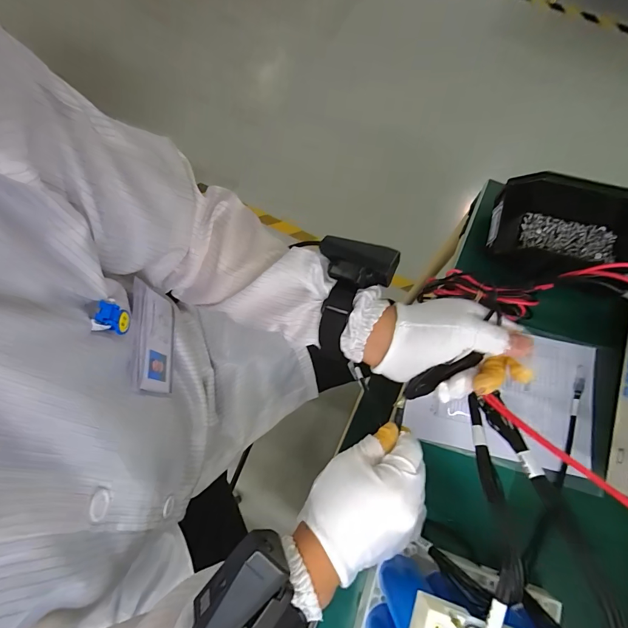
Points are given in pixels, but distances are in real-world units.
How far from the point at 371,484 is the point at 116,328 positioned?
0.225m

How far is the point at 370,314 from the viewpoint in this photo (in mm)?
295

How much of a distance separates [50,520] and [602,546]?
20.17 inches

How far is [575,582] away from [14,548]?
1.621 feet

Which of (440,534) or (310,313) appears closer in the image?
(310,313)

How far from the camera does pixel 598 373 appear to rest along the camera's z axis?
1.354 ft

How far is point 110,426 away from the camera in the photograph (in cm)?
24.6

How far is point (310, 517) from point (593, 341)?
15.55 inches

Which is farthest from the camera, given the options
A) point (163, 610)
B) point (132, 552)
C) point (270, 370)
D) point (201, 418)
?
point (270, 370)

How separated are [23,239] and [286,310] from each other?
0.186m

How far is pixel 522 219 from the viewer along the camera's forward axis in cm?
47.4

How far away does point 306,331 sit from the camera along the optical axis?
323 millimetres

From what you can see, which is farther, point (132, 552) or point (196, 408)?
point (196, 408)

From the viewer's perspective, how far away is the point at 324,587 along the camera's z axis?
0.258 metres

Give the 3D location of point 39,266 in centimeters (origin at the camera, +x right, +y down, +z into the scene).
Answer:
(-15.6, -2.7, 19.9)

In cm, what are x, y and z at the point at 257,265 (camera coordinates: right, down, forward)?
(-5.1, -4.4, 31.7)

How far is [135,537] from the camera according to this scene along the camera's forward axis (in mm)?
295

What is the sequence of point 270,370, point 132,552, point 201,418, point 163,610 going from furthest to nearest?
point 270,370
point 201,418
point 132,552
point 163,610

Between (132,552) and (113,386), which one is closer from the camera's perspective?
(113,386)

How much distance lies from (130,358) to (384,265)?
8.73 inches

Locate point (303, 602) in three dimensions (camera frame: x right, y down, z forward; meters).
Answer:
(-0.007, 0.205, 0.249)

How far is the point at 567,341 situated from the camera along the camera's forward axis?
1.400 feet

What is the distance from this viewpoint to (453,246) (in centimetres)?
54.4
